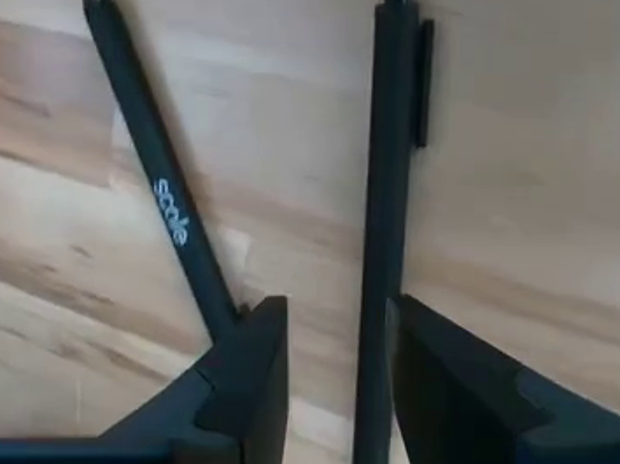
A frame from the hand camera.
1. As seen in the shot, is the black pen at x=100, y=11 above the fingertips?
yes
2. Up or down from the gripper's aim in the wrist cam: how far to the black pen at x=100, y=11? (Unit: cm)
up 5.5
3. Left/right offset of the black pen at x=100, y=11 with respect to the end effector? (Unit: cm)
left 6.3
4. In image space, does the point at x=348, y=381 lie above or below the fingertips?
below
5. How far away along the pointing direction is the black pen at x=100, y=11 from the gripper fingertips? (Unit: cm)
7.2
